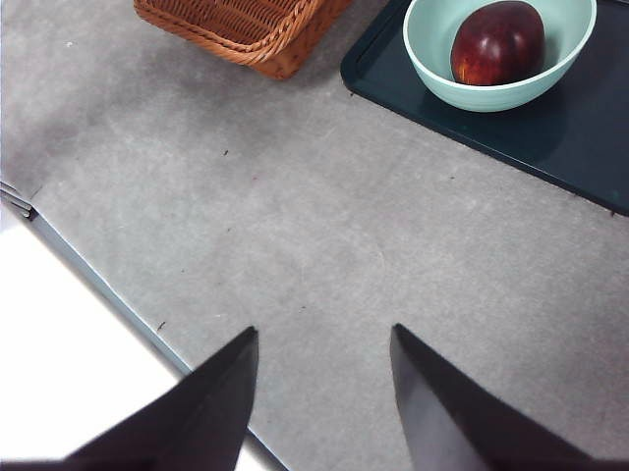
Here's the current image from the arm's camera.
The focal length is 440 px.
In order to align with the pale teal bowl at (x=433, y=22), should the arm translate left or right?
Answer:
right
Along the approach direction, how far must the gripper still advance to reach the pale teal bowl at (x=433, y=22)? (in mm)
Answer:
approx. 266 millimeters
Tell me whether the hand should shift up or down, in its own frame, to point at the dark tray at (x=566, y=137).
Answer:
up
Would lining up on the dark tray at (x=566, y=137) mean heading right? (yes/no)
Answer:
yes
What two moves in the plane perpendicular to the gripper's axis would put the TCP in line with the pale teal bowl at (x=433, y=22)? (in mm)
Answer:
right by 83 millimeters / up by 100 millimeters
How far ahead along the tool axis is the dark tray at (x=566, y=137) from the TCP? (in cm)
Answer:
approx. 20.6 centimeters
